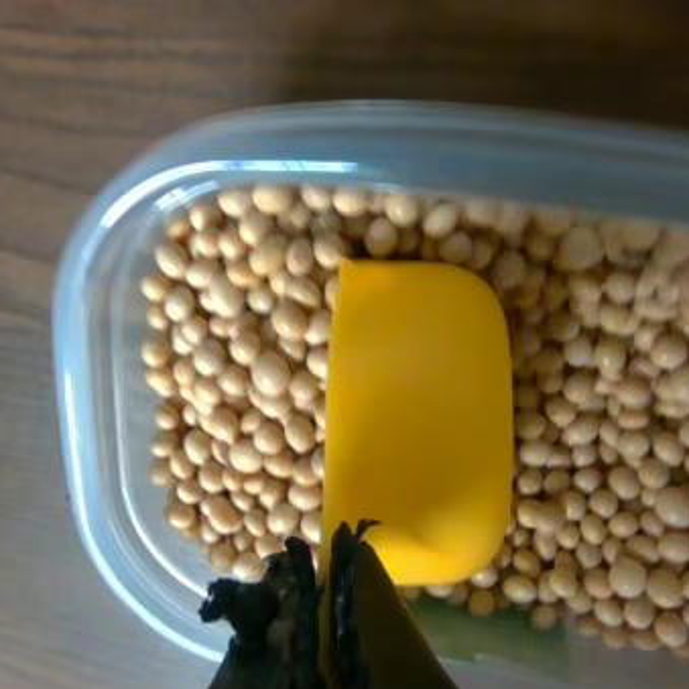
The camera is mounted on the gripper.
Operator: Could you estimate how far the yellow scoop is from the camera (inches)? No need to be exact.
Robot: 4 inches
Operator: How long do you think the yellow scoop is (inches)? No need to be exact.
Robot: 2 inches
